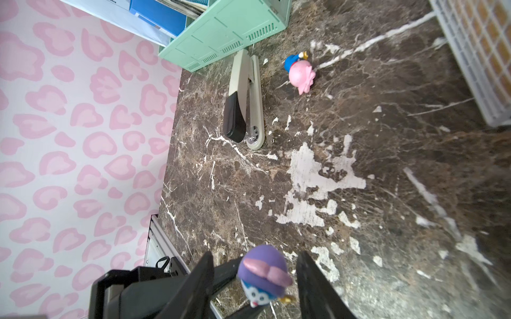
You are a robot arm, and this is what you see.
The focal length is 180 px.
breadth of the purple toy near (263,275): 2.6 cm
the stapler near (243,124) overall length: 14.3 cm
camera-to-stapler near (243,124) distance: 25.6 cm
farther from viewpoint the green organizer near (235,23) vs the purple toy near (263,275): The green organizer
